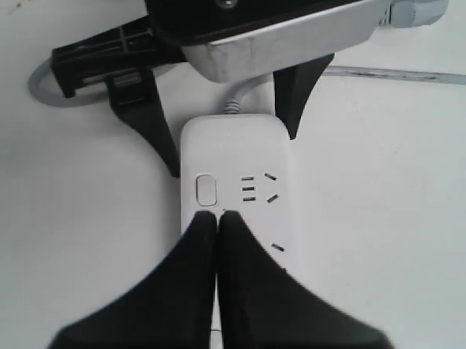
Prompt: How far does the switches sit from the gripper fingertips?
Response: approximately 10.8 cm

